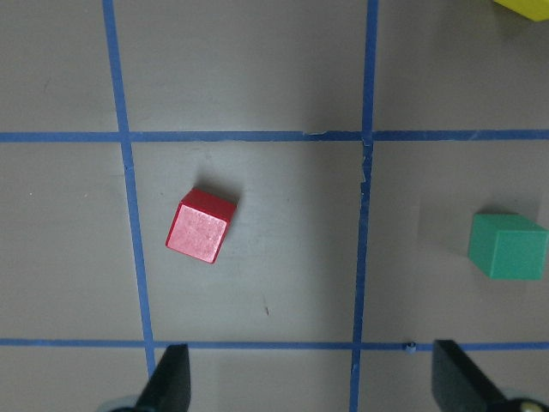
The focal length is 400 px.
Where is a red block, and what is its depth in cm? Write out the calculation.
Location: (202, 218)
Opposite edges: (188, 255), (212, 194)
Size in the image = √((212 − 188)² + (255 − 194)²) = 66 px
Actual size ≈ 6.6 cm
Distance = focal length × actual size / size in the image = 400 × 6.6 / 66 = 40.0 cm
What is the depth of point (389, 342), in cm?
47.6
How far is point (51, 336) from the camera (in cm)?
48.5
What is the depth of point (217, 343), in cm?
48.2
